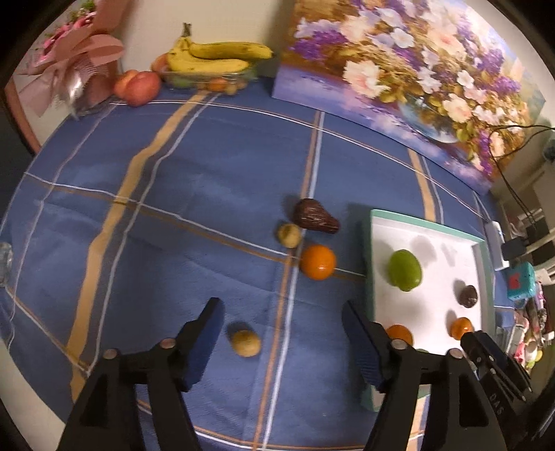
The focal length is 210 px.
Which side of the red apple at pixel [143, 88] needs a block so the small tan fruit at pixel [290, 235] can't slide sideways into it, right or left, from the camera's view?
right
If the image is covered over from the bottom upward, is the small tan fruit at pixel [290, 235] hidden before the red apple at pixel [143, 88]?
yes
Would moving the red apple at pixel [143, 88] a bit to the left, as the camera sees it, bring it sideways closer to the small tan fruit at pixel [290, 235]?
no
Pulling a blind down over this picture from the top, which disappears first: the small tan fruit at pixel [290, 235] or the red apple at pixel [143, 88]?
the red apple
